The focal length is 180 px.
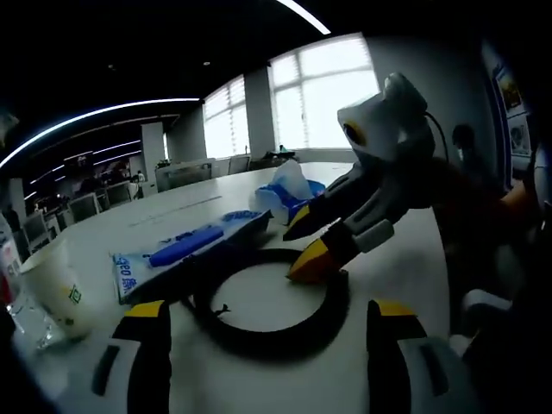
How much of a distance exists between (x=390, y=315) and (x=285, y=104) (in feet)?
10.404

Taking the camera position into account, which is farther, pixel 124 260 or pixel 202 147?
pixel 202 147

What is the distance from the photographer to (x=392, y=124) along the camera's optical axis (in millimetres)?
92

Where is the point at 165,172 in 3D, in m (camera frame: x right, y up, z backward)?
(-0.734, 0.309, -1.052)

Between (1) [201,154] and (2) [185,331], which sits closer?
(2) [185,331]

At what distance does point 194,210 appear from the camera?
0.442 m

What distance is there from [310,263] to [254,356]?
8.3cm

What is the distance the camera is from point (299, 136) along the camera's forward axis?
8.535 feet

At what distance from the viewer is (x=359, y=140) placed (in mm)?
129

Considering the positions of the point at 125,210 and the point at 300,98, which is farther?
the point at 300,98

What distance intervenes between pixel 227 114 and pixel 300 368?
14.364ft

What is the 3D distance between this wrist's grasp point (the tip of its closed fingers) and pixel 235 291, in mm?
51

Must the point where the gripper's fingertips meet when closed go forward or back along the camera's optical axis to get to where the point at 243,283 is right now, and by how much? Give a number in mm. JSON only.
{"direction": "forward", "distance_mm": 44}

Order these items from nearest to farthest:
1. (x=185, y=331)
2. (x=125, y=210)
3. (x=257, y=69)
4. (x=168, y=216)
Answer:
(x=185, y=331)
(x=168, y=216)
(x=125, y=210)
(x=257, y=69)

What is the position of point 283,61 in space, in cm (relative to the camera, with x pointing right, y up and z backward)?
(16.5, 270.0, -227.6)

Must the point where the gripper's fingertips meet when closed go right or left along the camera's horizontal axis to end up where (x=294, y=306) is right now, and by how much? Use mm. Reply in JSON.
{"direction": "right", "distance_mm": 19}

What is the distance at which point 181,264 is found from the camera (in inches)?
6.01

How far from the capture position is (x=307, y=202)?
31.4cm

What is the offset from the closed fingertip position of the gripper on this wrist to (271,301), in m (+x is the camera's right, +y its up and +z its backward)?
(0.000, -0.019, -0.019)

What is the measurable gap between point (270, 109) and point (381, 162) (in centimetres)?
316.6

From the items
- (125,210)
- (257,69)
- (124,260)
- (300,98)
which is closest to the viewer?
(124,260)

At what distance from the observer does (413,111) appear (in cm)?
7.6

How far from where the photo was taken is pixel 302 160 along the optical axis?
2.623m

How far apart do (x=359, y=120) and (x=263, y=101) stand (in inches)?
131.02

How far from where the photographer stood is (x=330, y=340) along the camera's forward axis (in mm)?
99

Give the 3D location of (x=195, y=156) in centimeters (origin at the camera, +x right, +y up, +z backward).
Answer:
(-223.3, 176.8, -465.9)

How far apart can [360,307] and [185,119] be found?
6267 mm
